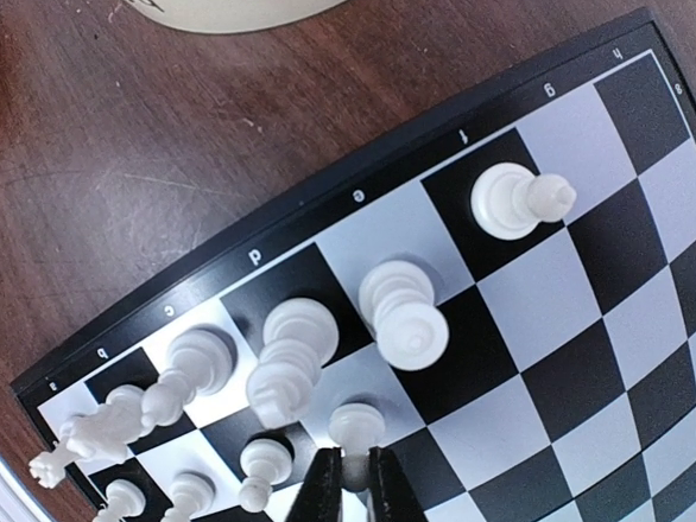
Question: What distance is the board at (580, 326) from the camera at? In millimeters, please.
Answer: 106

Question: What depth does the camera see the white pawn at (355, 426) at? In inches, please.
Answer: 3.9

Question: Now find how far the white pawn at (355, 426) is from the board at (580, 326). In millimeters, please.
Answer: 72

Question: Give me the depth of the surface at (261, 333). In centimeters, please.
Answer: 10.9

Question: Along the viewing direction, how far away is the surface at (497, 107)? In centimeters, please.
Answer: 9.9

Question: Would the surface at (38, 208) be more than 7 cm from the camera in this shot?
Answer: yes

